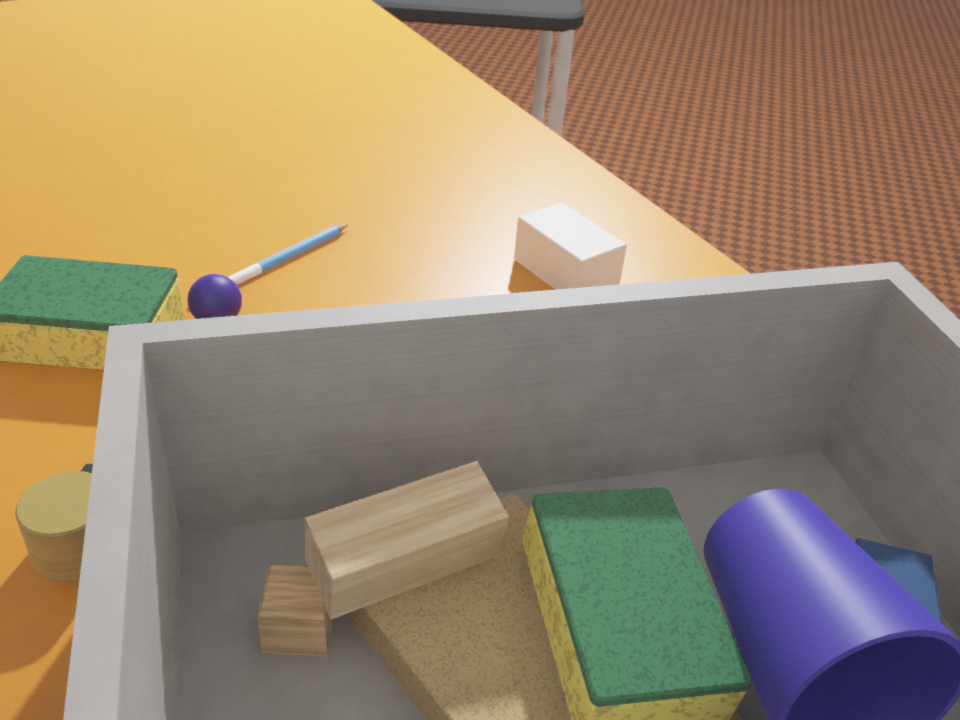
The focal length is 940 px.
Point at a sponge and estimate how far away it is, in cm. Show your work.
Position in the image: (630, 608)
Edge pixels: (547, 630), (710, 585)
Size in the image = sqrt((710 - 547)**2 + (630 - 585)**2) = 169 px
Actual size ~ 6.9 cm
Distance from the camera = focal length * actual size / size in the image = 940 * 6.9 / 169 = 38.4 cm
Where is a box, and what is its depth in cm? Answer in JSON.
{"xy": [568, 249], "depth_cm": 62.9}
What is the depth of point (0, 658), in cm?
40.3
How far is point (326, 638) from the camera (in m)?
0.404
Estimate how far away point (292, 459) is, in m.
0.446
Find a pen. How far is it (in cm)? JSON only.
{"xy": [286, 254], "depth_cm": 65.7}
